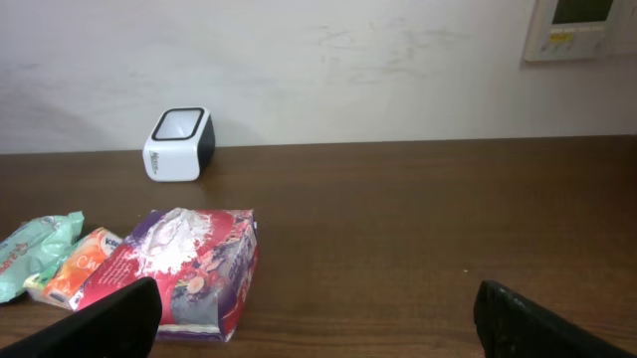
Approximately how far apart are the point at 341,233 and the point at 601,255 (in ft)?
0.90

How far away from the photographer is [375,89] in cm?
57.9

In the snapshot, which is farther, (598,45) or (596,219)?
(598,45)

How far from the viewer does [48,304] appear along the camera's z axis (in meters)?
0.31

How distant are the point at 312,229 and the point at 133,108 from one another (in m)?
0.45

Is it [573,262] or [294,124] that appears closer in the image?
[573,262]

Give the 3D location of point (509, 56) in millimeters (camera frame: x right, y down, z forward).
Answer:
(326, -205, 539)

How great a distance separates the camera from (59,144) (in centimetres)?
66.5

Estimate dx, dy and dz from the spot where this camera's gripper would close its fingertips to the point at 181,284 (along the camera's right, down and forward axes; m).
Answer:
(-0.105, 0.049, 0.157)

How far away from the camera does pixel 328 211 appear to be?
43.1cm

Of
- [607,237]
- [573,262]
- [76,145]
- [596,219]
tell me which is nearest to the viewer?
[573,262]

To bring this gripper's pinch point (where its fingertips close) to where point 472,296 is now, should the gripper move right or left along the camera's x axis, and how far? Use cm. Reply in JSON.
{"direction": "right", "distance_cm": 14.5}

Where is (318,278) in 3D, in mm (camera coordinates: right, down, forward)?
(3, 102, 326)

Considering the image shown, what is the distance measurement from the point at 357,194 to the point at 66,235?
35.4 centimetres

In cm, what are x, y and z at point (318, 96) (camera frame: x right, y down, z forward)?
(0.6, -14.8, 59.1)

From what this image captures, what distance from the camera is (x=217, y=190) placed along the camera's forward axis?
19.53 inches

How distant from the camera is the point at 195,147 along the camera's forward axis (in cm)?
50.2

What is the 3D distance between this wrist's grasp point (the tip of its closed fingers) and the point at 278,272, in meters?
0.25

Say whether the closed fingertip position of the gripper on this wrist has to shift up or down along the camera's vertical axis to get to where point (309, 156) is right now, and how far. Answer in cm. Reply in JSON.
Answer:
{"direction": "up", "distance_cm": 7.3}

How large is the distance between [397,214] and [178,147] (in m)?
0.34

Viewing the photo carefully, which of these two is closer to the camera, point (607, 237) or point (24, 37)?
point (607, 237)

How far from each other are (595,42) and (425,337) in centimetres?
55.9

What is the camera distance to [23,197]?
50.7cm

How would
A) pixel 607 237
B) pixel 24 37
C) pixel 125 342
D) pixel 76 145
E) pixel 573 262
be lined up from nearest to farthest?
pixel 125 342 < pixel 573 262 < pixel 607 237 < pixel 24 37 < pixel 76 145

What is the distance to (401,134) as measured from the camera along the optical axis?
618mm

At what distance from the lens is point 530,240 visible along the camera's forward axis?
14.15 inches

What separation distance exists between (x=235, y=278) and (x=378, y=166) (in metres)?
0.33
